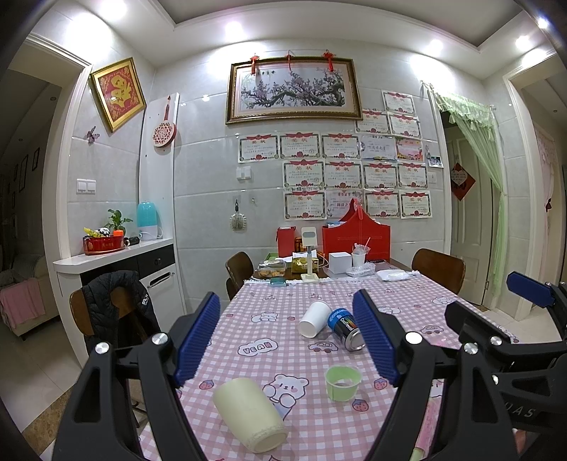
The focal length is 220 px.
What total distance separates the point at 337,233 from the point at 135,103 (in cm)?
184.4

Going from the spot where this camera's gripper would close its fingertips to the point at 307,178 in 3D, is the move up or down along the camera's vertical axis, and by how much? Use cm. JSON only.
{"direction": "up", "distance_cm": 41.9}

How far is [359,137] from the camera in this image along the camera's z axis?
1.335 meters

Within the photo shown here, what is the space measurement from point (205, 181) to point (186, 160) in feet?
0.787

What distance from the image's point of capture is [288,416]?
25.9 cm

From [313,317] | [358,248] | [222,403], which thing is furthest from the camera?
[358,248]

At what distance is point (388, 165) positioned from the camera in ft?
4.411

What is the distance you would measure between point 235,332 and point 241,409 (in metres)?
0.331

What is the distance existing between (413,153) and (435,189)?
32.3 centimetres

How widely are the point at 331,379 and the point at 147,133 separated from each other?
76.36 inches

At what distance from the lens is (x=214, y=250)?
1491mm

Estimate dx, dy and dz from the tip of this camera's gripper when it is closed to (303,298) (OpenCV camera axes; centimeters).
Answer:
(6.7, 18.3, 62.4)

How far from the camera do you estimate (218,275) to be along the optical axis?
1.510 metres

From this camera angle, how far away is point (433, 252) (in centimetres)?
98.7

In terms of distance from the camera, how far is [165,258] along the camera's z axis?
4.493ft

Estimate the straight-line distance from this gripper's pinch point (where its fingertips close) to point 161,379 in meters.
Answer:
0.089

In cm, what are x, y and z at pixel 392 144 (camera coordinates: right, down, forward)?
(76.1, -66.2, 132.2)

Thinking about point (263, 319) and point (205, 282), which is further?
point (205, 282)

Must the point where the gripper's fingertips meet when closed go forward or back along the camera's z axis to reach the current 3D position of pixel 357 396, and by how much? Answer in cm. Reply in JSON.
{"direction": "forward", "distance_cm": 15.7}

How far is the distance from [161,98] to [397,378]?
211.5cm

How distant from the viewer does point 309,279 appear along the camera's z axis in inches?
36.97

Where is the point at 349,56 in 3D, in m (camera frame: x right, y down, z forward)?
(0.517, -1.438, 1.243)

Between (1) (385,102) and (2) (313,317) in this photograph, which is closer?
(2) (313,317)

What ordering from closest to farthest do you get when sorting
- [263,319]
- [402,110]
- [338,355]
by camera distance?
[338,355] < [263,319] < [402,110]

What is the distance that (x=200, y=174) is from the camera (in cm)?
143.3

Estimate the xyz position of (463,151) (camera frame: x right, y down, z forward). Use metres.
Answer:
(1.945, -0.935, 1.651)

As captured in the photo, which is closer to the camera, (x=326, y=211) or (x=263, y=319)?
(x=263, y=319)
